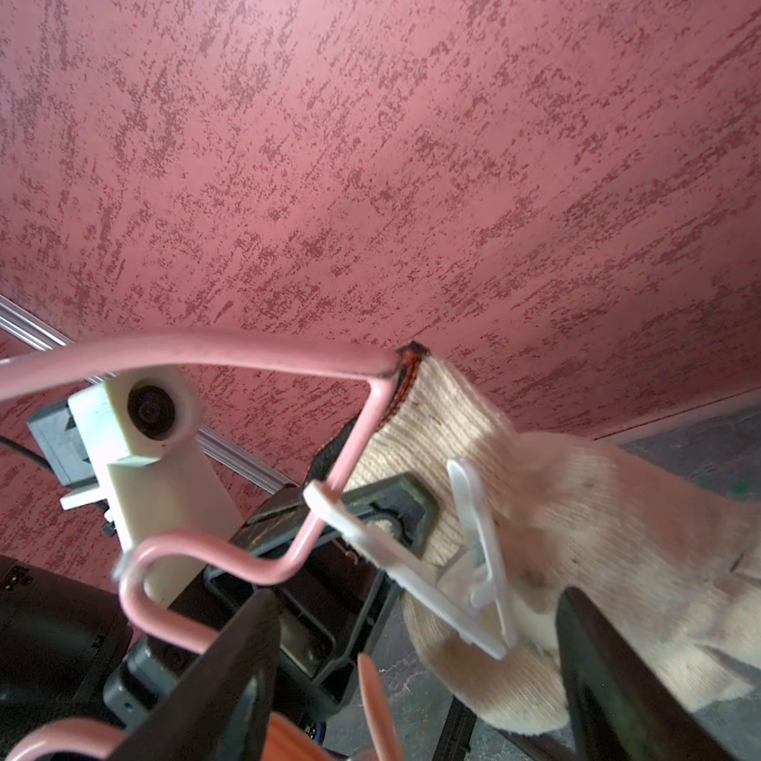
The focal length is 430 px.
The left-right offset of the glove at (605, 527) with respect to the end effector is 5.7 centimeters right.
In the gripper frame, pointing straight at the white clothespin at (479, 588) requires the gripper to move down.
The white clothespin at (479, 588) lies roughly 4.6 centimeters from the fingertips.
